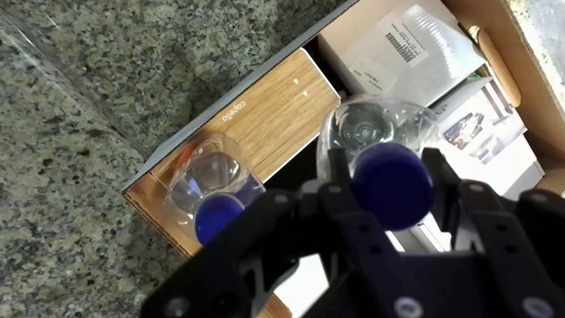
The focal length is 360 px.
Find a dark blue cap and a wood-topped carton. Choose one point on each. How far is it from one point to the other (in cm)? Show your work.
Dark blue cap: at (393, 189), depth ~ 14.2 cm
Wood-topped carton: at (281, 111), depth ~ 40.0 cm
Difference in the image plane ~ 8.7 cm
Depth difference = 40.0 - 14.2 = 25.8 cm
Straight-line distance = sqrt(difference in the image plane**2 + depth difference**2) = sqrt(8.7**2 + 25.8**2) = 27.2 cm
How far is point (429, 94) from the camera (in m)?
0.405
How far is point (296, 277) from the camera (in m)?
0.381
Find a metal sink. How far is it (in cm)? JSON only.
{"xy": [552, 14], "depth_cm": 92.9}
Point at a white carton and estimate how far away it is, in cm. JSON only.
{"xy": [467, 128], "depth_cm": 40.9}
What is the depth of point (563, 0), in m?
0.932
